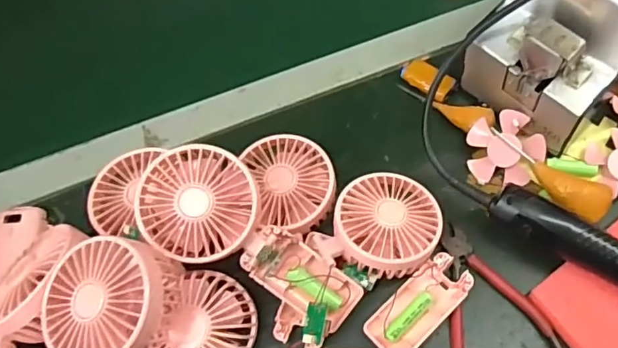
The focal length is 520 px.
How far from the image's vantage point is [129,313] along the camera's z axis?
38.5cm

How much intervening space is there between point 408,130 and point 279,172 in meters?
0.138

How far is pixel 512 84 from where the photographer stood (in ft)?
1.439

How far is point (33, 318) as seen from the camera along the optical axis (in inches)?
16.12

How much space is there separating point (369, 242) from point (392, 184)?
0.062 m

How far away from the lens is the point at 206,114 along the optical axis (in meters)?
0.547

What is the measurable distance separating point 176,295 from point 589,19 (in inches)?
15.44

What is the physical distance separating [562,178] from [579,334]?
135 mm

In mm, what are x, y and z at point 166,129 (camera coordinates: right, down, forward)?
(-130, -41, 547)

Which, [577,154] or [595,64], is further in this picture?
[577,154]

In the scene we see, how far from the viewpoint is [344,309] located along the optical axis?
41.4 centimetres

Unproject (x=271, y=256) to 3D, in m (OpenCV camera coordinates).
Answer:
(-0.026, 0.065, 0.416)

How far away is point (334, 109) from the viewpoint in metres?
0.519

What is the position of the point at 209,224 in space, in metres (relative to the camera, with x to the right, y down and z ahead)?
(-0.070, 0.039, 0.411)

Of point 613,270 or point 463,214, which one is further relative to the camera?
point 463,214

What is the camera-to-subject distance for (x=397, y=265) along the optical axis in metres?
0.398

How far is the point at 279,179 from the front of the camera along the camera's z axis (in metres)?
0.455

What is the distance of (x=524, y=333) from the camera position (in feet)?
1.326

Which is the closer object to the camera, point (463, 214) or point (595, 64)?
point (595, 64)

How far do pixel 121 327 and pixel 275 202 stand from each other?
0.474 feet

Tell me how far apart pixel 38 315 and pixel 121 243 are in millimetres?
86
